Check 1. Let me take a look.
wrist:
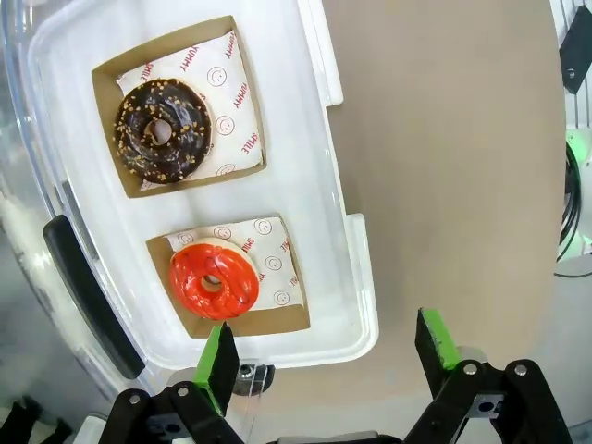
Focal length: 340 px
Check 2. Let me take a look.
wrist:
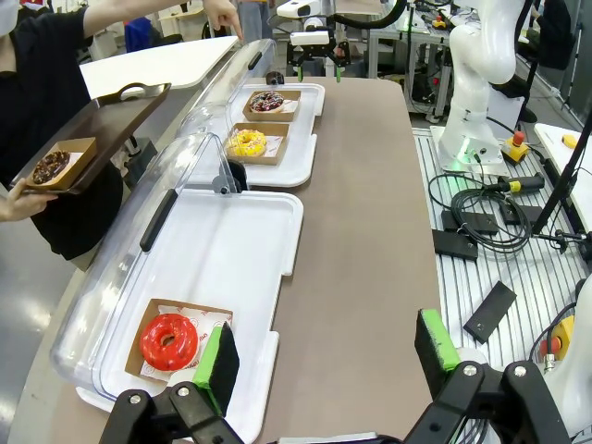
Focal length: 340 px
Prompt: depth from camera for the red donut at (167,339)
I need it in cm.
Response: 44.7

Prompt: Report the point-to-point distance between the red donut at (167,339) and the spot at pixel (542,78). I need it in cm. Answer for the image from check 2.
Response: 462.2

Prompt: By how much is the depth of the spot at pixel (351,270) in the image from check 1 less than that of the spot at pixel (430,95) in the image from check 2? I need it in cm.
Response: 201.7

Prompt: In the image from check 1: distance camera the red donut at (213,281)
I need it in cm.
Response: 32.6

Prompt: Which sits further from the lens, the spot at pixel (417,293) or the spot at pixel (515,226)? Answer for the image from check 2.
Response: spot at pixel (515,226)

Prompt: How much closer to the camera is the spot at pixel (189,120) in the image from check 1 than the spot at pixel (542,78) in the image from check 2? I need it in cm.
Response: 279.2

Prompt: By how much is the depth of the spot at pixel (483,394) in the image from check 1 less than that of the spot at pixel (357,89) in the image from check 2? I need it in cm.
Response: 88.1

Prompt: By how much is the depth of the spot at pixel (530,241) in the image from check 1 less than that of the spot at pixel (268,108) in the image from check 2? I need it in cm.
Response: 53.4

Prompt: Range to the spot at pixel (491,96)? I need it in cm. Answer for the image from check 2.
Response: 186.7

